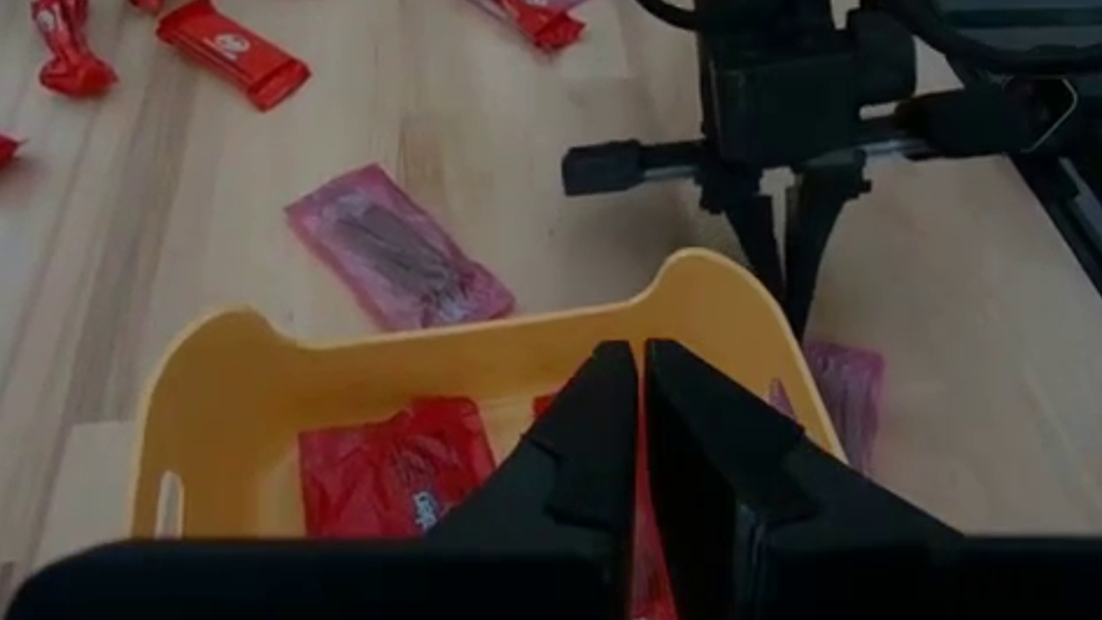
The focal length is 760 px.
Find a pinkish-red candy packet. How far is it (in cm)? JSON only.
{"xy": [376, 236], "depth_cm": 35.6}
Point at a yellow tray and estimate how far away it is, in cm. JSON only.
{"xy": [252, 388], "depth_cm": 26.5}
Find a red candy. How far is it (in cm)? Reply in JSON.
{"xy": [220, 43], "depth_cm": 41.7}
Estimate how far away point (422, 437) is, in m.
0.28
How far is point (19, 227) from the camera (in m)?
0.35
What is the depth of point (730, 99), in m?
0.28
